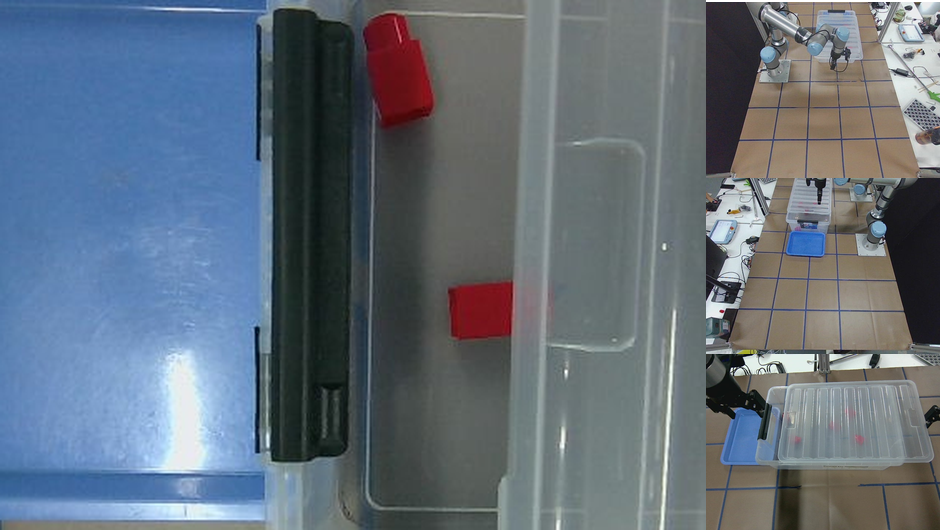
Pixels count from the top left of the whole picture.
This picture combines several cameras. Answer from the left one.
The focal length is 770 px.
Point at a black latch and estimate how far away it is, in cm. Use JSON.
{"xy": [303, 242], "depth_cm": 30.9}
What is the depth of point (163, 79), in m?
0.467
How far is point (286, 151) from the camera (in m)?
0.305
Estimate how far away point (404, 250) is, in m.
0.479
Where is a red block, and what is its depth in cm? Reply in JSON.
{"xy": [402, 68], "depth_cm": 43.6}
